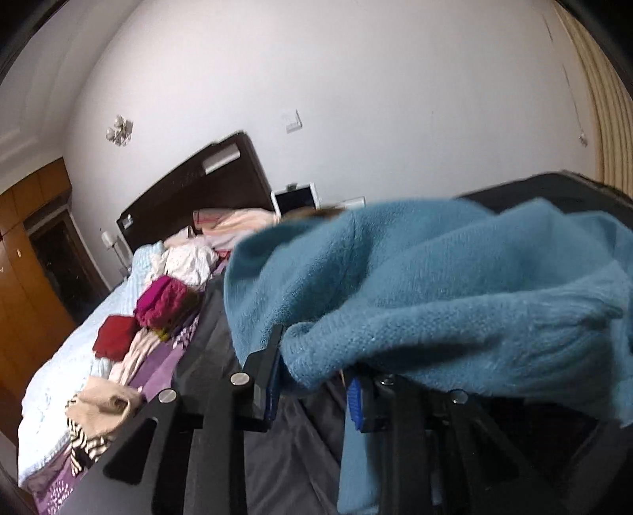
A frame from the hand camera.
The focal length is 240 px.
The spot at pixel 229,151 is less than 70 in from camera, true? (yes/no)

yes

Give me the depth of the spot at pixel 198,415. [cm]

around 6.0 cm

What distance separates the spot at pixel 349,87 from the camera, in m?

around 0.832 m

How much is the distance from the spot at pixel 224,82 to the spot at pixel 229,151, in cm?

around 40.1 cm

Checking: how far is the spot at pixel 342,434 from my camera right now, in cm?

around 17.7 cm

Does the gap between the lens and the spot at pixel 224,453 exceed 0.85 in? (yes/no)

yes

